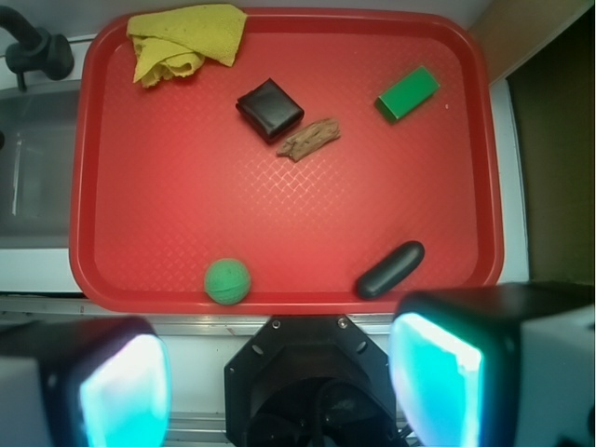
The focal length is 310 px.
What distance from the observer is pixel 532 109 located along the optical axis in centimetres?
28.8

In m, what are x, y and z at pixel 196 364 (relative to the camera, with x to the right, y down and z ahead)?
(-0.080, 0.126, 0.280)

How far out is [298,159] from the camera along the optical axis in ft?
0.964

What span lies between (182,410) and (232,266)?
0.145 m

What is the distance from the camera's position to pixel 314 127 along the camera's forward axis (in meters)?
0.287

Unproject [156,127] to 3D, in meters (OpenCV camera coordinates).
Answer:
(-0.124, -0.099, 0.297)

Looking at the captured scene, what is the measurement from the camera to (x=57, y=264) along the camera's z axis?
0.285 m

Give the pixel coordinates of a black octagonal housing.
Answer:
(303, 368)

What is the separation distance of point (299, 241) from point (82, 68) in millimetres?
290

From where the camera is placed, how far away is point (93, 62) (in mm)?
291

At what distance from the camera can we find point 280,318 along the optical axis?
0.884ft

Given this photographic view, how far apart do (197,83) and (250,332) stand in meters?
0.249

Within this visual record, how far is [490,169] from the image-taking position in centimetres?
28.3

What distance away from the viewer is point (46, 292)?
0.283 meters

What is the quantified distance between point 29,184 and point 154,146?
13.5cm
